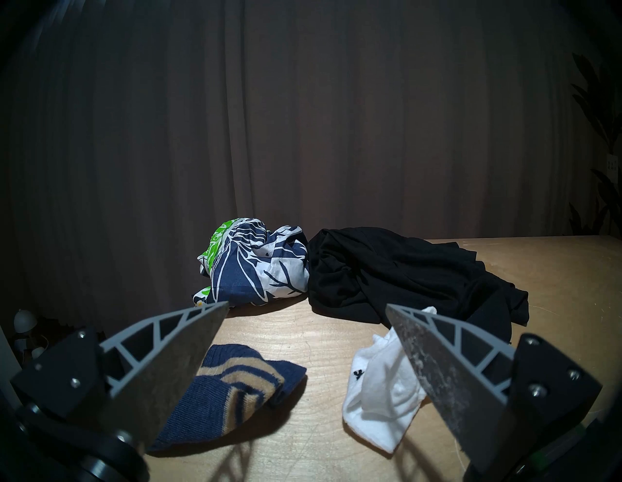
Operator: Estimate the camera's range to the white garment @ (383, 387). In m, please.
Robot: 0.14 m
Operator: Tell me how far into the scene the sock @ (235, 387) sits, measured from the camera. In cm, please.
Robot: 14 cm
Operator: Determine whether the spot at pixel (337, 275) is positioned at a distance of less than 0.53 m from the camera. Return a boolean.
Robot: true
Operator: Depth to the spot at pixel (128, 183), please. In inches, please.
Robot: 40 in
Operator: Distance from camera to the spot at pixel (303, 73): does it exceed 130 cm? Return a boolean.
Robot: false
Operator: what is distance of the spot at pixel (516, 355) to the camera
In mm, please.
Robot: 49 mm
